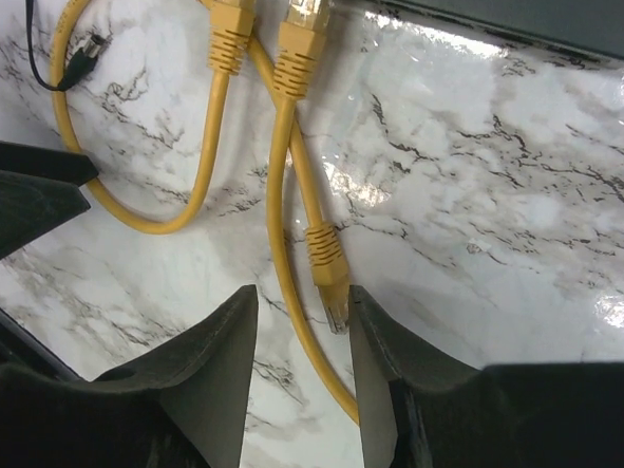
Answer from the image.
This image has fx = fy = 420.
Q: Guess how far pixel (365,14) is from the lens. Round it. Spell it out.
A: Thirteen centimetres.
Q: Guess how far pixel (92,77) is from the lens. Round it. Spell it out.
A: Twenty centimetres.
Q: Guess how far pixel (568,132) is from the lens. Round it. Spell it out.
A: Twelve centimetres.
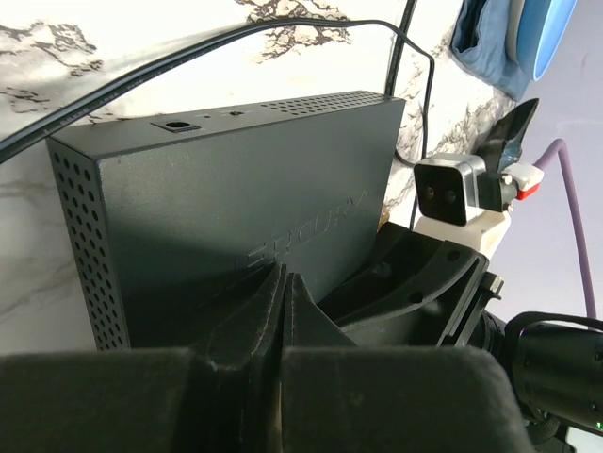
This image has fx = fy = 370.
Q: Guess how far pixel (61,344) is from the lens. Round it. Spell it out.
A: Eleven centimetres.
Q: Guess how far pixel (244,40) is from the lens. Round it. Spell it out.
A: Thirteen centimetres.
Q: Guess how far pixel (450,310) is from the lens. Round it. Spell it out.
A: Twenty centimetres.
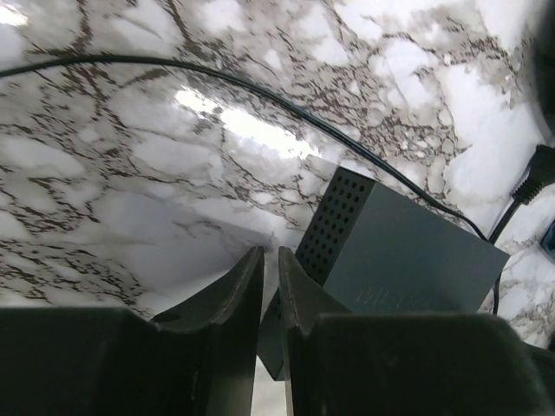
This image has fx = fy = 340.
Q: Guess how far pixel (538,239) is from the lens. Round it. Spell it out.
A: Thirty-one centimetres.
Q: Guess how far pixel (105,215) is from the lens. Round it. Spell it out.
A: Eleven centimetres.
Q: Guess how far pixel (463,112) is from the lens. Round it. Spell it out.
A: Nineteen centimetres.
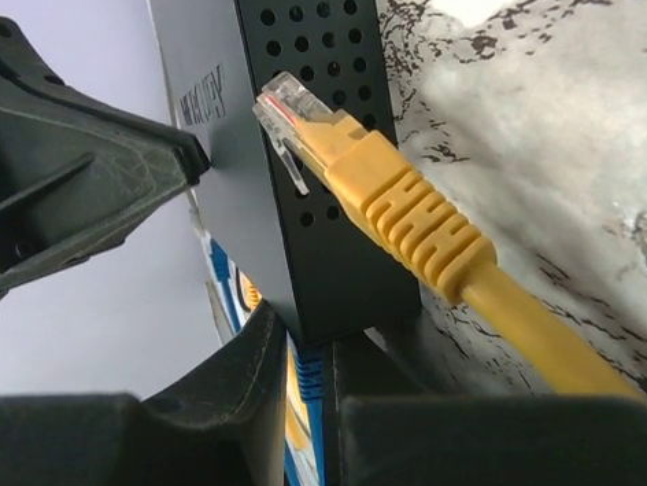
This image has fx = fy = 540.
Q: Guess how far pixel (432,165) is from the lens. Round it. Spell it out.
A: Nine centimetres.
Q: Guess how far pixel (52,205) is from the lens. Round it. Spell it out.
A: Eighteen centimetres.
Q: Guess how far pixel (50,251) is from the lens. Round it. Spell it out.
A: Eighteen centimetres.
